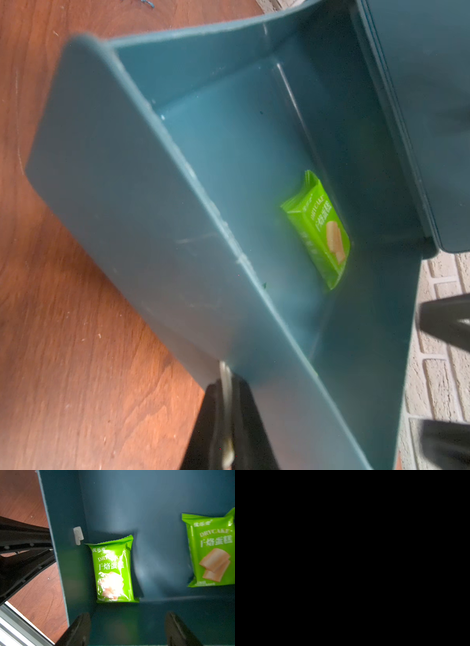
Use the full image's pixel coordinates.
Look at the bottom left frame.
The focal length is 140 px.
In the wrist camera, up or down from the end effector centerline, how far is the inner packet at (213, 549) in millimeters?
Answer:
It's 9 millimeters up.
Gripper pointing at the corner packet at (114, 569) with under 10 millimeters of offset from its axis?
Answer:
no
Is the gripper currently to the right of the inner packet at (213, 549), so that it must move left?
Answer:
no
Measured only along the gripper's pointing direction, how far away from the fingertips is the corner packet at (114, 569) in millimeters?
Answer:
The corner packet at (114, 569) is 85 millimeters ahead.
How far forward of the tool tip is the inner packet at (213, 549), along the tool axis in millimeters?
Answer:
About 85 millimeters, forward only.
